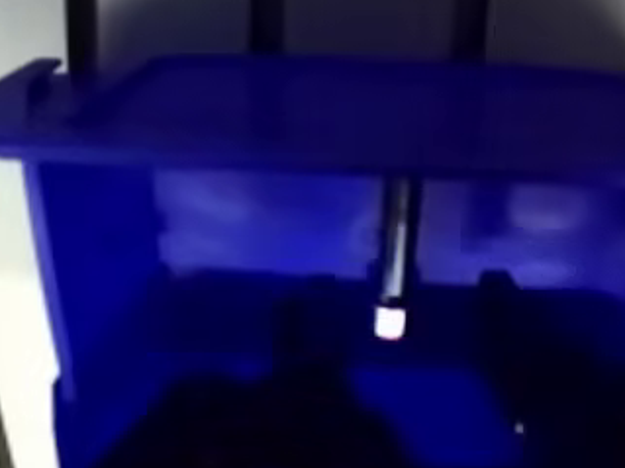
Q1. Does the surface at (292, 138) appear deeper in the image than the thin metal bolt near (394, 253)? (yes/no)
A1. no

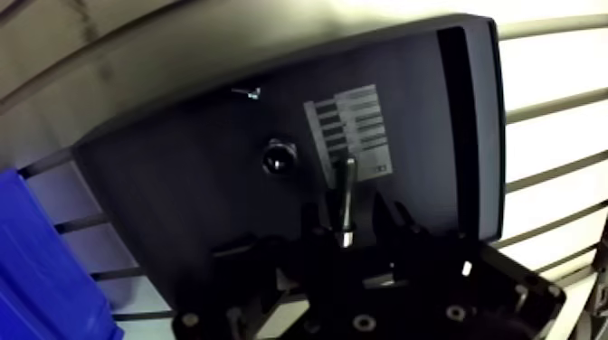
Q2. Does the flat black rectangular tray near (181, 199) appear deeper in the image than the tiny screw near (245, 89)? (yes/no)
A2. yes

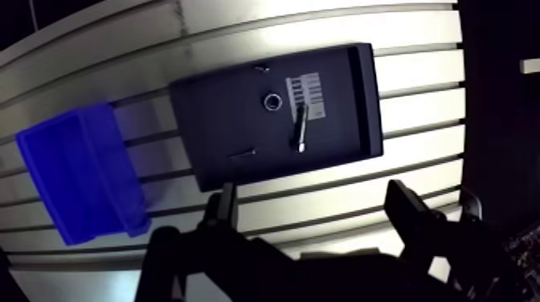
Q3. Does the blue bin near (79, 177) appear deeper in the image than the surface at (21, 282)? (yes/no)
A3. no

